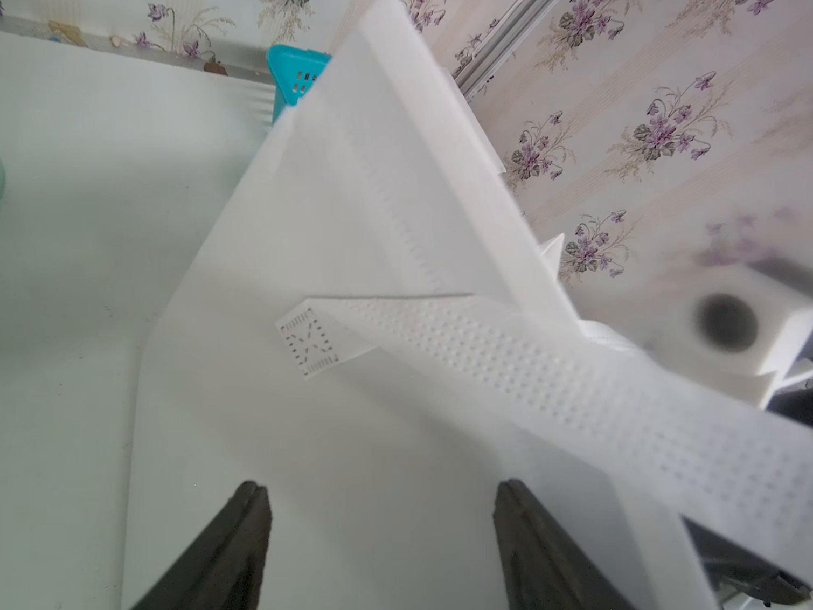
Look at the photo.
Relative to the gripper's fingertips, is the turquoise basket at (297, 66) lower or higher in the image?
higher
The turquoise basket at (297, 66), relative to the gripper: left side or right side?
left
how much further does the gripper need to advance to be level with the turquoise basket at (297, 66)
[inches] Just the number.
16
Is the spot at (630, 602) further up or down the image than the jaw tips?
down
